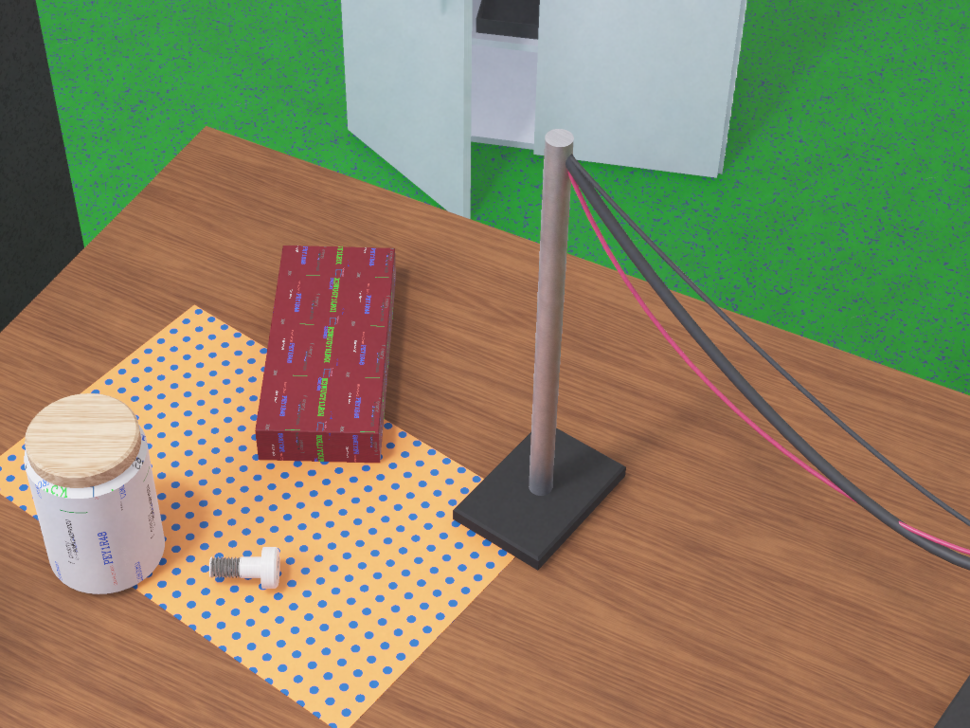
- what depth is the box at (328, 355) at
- 1.46 meters
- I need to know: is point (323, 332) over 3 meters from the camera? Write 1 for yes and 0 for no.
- 0
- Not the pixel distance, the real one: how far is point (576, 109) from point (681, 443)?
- 1.39 meters
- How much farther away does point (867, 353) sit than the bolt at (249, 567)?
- 1.22 meters
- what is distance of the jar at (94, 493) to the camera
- 1.25 meters
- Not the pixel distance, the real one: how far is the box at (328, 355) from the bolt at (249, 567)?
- 0.21 meters
